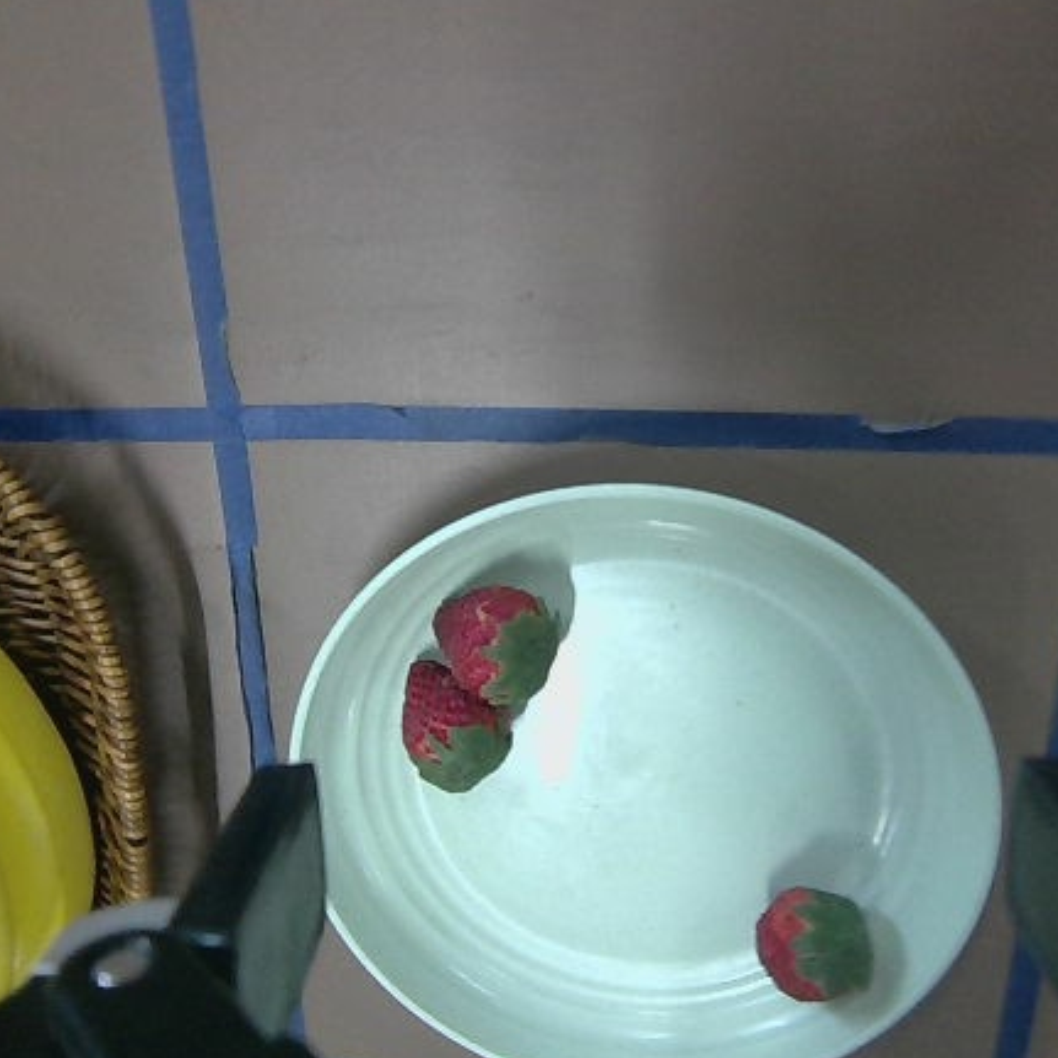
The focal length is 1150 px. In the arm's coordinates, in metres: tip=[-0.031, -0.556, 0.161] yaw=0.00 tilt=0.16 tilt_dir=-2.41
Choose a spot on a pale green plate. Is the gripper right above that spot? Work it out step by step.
Pale green plate: at (752, 725)
Going straight down, the gripper lands at: (700, 502)
Error right in the image ≈ 0.015 m
Error up in the image ≈ -0.073 m
Image right, in the arm's axes = (cos(yaw), sin(yaw)) = (cos(0.00), sin(0.00)) = (1.000, 0.000)
Image up, in the arm's axes = (-sin(yaw), cos(yaw)) = (0.000, 1.000)
Move = error right × image right + error up × image up = 0.015 × (1.000, 0.000) + (-0.073) × (0.000, 1.000) = (0.015, -0.073) m
New position = tip + move = (-0.031, -0.556) + (0.015, -0.073) = (-0.016, -0.629) m
Distance to move = √(0.015² + (-0.073)²) = 0.075 m
Lined up (within 0.02 m)? 0.075 ≥ 0.02, so no
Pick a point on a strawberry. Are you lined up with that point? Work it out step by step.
Strawberry: at (813, 946)
Going straight down, the gripper lands at: (700, 502)
Error right in the image ≈ 0.033 m
Error up in the image ≈ -0.127 m
Image right, in the arm's axes = (cos(yaw), sin(yaw)) = (cos(0.00), sin(0.00)) = (1.000, 0.000)
Image up, in the arm's axes = (-sin(yaw), cos(yaw)) = (0.000, 1.000)
Move = error right × image right + error up × image up = 0.033 × (1.000, 0.000) + (-0.127) × (0.000, 1.000) = (0.033, -0.127) m
New position = tip + move = (-0.031, -0.556) + (0.033, -0.127) = (0.002, -0.683) m
Distance to move = √(0.033² + (-0.127)²) = 0.131 m
Lined up (within 0.02 m)? 0.131 ≥ 0.02, so no
